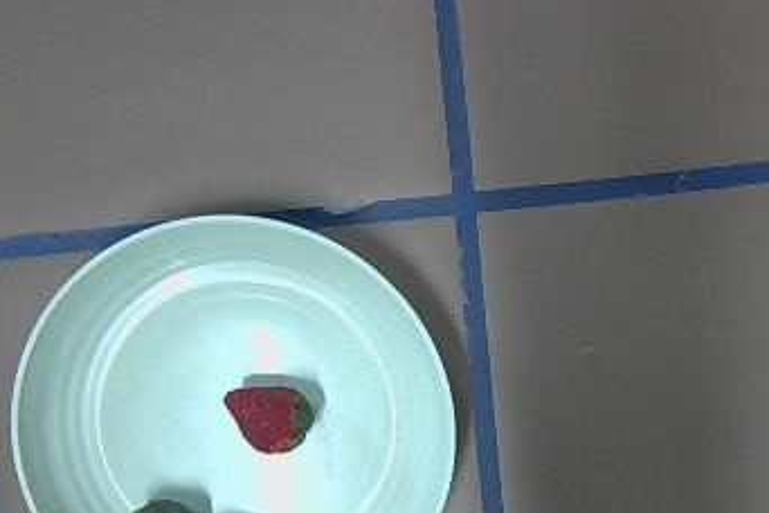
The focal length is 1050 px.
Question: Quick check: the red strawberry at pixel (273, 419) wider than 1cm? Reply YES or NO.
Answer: YES.

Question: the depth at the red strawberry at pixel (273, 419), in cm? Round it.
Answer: 46

